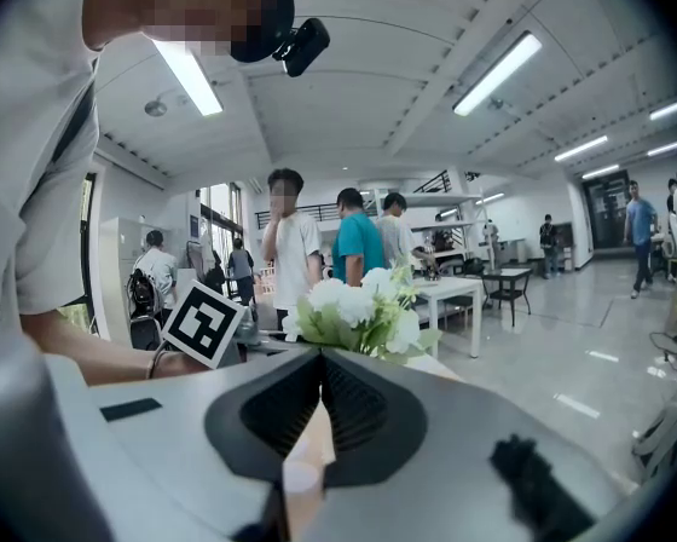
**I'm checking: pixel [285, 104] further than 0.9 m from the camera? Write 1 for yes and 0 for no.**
1

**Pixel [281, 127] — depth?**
About 1.92 m.

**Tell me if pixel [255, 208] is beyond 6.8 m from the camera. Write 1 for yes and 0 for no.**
0

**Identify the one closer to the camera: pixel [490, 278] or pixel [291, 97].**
Closer: pixel [291, 97]

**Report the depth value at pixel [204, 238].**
Maybe 2.80 m.

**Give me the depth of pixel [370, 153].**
Its depth is about 2.74 m.

